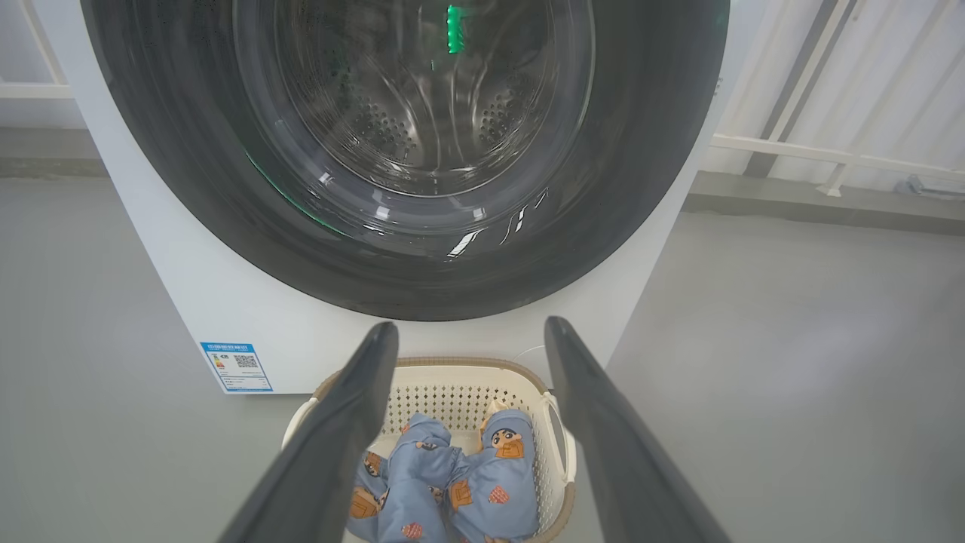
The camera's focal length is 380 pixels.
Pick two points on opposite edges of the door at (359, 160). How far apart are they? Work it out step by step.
Real span: about 45.8 cm
Edges: (148, 160), (686, 160)
Span in the image = 686 - 148 = 538 px
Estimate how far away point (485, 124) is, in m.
0.385
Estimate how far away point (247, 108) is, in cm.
31.6
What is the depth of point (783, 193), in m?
1.290
